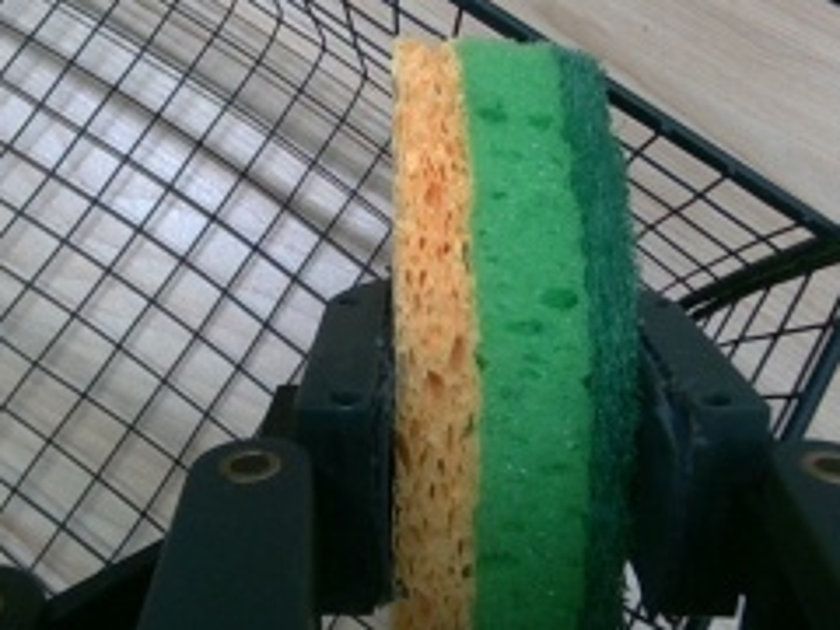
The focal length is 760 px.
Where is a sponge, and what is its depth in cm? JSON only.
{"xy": [516, 267], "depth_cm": 7.5}
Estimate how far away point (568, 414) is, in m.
0.07
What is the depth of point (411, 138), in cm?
8.2
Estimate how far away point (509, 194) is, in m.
0.08
